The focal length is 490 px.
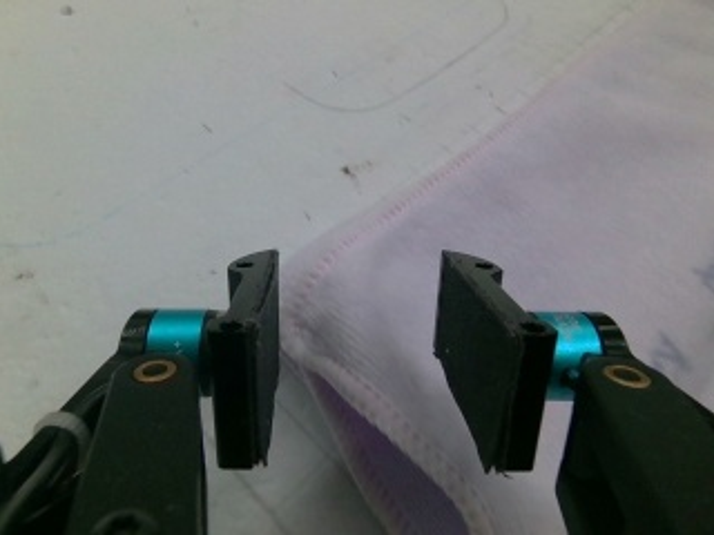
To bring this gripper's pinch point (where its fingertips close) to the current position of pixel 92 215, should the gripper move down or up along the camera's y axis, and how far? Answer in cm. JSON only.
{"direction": "up", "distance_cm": 2.5}

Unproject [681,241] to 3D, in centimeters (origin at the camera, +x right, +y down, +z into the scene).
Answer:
(12.0, -1.0, 19.1)

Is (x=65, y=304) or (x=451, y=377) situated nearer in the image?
(x=451, y=377)

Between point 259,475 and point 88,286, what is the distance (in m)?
0.08

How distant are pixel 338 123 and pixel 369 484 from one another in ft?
0.46

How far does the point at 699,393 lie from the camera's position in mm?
155

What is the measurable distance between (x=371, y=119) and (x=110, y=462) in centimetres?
17.4

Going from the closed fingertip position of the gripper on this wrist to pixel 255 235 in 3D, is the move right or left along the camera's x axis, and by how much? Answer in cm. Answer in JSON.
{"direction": "left", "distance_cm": 3.3}

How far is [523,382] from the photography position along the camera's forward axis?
7.5 cm

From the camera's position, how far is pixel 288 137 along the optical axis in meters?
0.19

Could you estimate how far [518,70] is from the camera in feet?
0.78

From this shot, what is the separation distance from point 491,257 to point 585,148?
3.16 inches

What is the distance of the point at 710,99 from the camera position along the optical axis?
0.816ft

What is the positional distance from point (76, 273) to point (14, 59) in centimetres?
11.3

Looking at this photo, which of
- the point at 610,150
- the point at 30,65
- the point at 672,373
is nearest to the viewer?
the point at 672,373

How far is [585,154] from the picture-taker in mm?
210

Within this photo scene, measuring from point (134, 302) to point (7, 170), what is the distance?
2.84 inches

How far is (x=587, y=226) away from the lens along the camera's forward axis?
0.612ft

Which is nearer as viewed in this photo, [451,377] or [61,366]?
[451,377]

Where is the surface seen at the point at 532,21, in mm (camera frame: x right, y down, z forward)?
(92, -131, 266)

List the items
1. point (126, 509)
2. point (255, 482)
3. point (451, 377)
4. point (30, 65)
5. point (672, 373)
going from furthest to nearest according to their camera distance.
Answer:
point (30, 65) → point (672, 373) → point (255, 482) → point (451, 377) → point (126, 509)

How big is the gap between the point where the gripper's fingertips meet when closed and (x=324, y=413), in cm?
2.8

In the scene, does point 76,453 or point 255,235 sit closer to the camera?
point 76,453

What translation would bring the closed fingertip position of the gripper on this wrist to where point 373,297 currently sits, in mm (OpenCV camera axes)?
(5, 1, 26)

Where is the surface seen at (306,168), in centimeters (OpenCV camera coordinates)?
(-1.9, -3.7, 18.0)

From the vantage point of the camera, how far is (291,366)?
125 mm

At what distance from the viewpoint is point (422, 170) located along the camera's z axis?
0.621 feet
